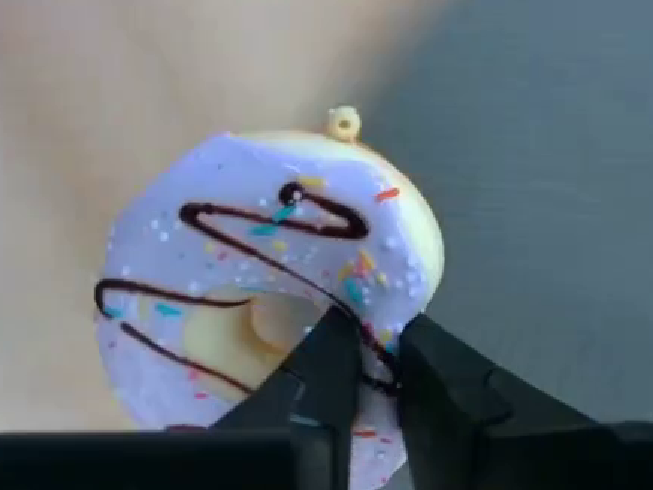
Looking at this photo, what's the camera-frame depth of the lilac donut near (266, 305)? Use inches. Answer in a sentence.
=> Relative to the camera, the lilac donut near (266, 305) sits at a depth of 4.3 in.
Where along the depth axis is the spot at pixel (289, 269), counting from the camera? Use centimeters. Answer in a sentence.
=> The distance from the camera to the spot at pixel (289, 269) is 9.7 cm.
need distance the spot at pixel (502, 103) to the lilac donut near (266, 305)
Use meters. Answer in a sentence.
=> Going straight from the spot at pixel (502, 103) to the lilac donut near (266, 305) covers 0.113 m.
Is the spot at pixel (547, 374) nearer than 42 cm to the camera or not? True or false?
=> True.
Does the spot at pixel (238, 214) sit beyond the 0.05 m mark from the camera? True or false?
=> True.
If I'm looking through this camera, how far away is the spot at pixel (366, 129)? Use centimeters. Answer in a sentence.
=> The distance from the camera to the spot at pixel (366, 129) is 16.5 cm.
